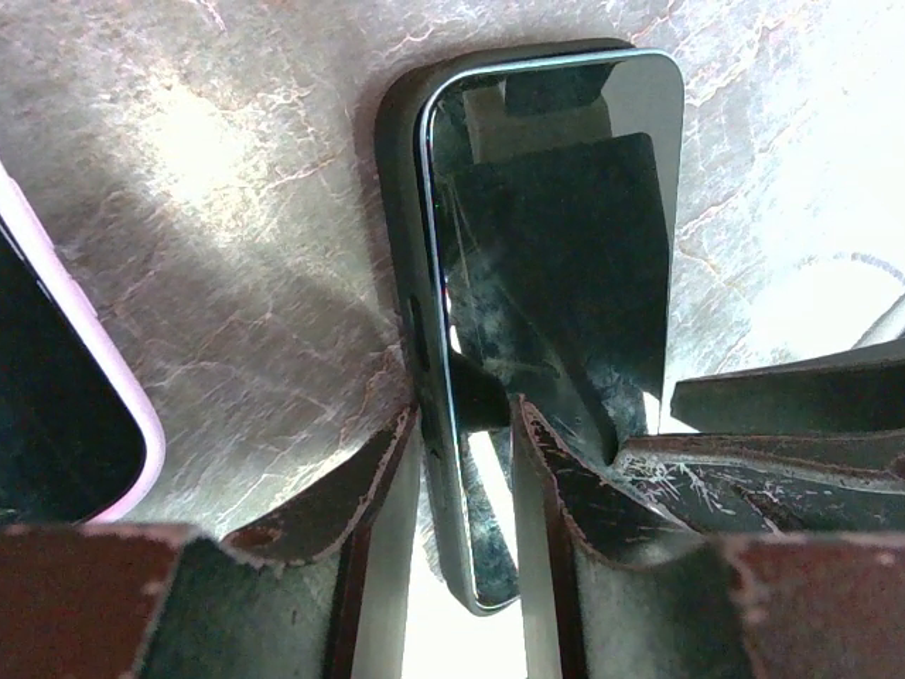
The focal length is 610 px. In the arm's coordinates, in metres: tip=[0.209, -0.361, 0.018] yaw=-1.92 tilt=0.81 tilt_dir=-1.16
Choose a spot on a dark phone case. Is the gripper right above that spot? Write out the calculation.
Dark phone case: at (398, 156)
Going straight down, the gripper lands at: (464, 417)
Offset right in the picture ≈ -0.018 m
Offset up in the picture ≈ 0.062 m
Picture right, in the arm's axes = (cos(yaw), sin(yaw)) = (cos(-1.92), sin(-1.92)) = (-0.342, -0.940)
Picture up, in the arm's axes = (-sin(yaw), cos(yaw)) = (0.940, -0.342)
Move = offset right * picture right + offset up * picture up = -0.018 * (-0.342, -0.940) + 0.062 * (0.940, -0.342) = (0.064, -0.004) m
New position = tip + move = (0.209, -0.361) + (0.064, -0.004) = (0.273, -0.365) m
Length of the move = sqrt(0.064^2 + (-0.004)^2) = 0.064 m
Lined up (within 0.02 m)? 0.064 >= 0.02, so no
